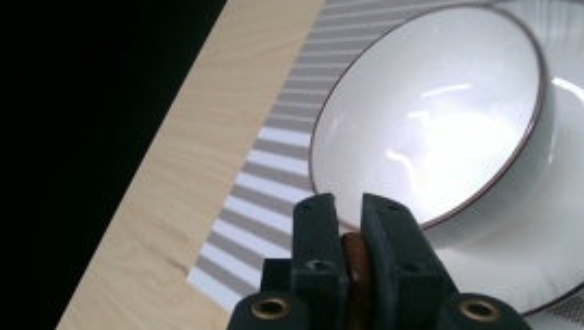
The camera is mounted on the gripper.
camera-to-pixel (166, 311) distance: 40.2 cm
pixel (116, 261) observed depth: 50.2 cm
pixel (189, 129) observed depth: 52.0 cm
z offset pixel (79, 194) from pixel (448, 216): 65.0 cm
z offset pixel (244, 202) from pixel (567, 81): 15.2 cm
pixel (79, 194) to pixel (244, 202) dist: 54.6 cm
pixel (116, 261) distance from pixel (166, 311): 13.0 cm
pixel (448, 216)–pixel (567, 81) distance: 12.1 cm
